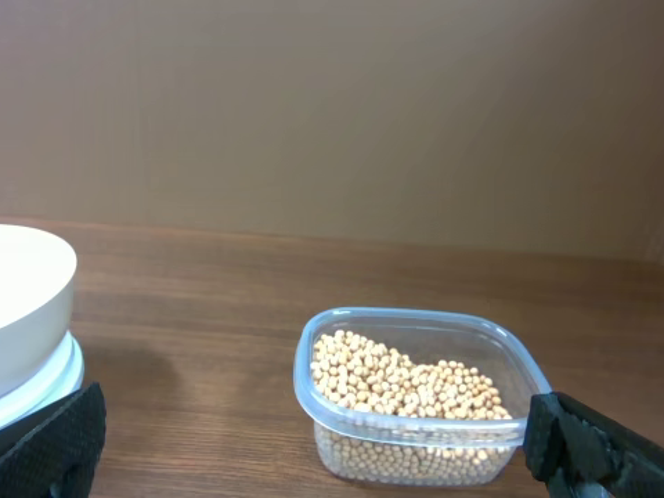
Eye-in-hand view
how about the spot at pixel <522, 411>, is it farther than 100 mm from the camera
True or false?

true

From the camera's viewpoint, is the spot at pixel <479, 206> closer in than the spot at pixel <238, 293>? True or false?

false

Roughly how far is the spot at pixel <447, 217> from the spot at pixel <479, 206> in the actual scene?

about 46 mm

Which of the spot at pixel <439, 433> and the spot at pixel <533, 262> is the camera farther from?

the spot at pixel <533, 262>

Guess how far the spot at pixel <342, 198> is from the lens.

about 616 mm

